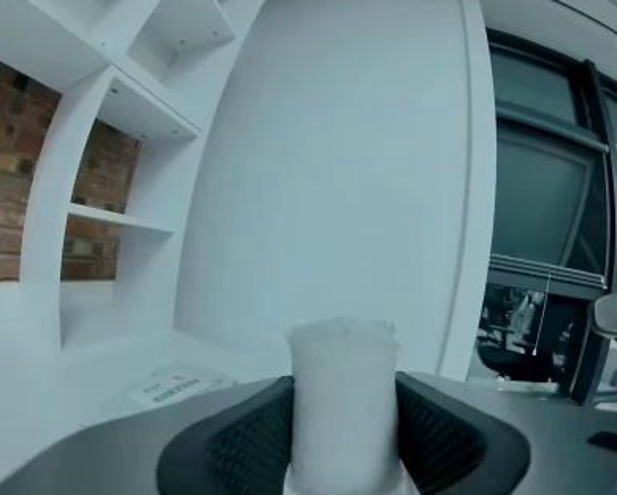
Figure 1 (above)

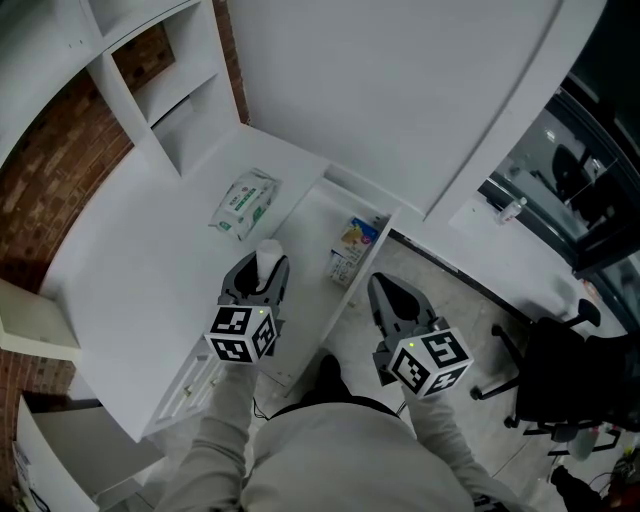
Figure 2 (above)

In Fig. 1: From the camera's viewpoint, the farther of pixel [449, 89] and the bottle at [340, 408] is pixel [449, 89].
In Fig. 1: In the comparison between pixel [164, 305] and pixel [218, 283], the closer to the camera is pixel [164, 305].
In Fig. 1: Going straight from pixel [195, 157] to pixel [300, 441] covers 63 centimetres.
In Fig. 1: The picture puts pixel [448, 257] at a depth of 68 centimetres.
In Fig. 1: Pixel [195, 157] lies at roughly 56 centimetres from the camera.
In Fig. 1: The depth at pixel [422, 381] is 7 centimetres.
